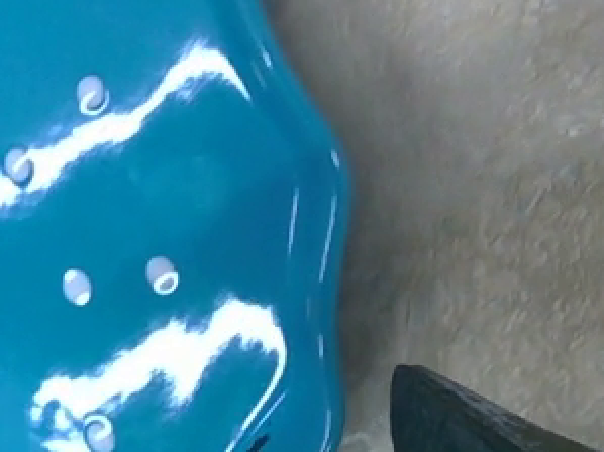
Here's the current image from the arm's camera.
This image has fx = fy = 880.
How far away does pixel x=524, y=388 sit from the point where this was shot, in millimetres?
180 millimetres.
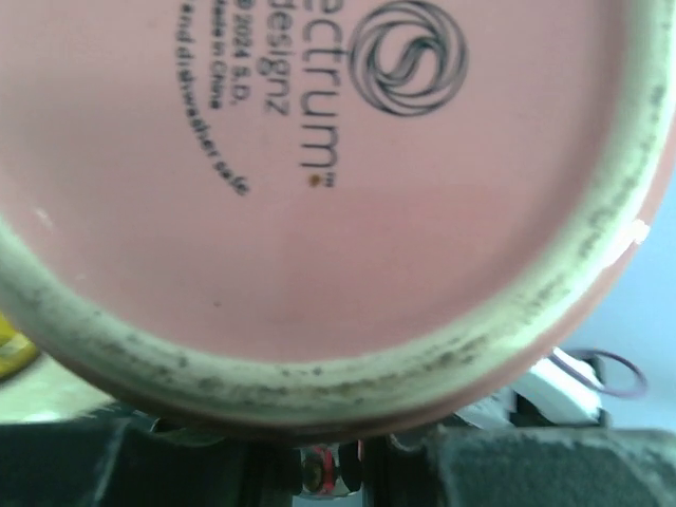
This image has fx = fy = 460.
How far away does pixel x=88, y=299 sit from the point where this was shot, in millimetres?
64 millimetres.
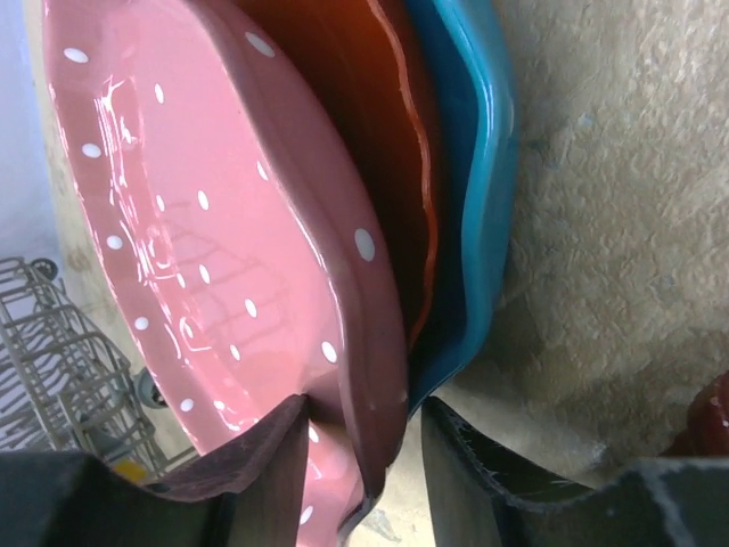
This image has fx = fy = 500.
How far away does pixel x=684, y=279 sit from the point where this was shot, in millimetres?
93 millimetres.
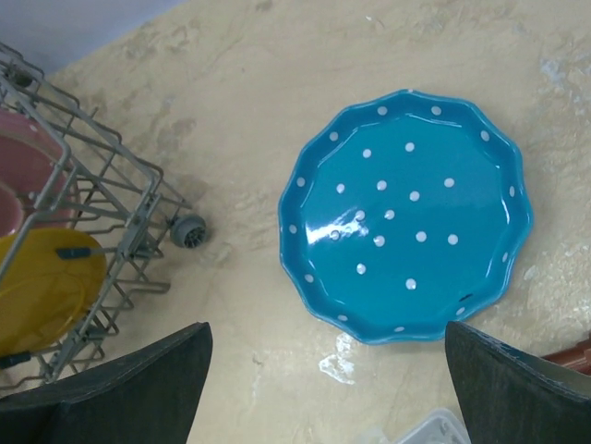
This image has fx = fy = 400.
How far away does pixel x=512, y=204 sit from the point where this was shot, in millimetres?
263 millimetres.
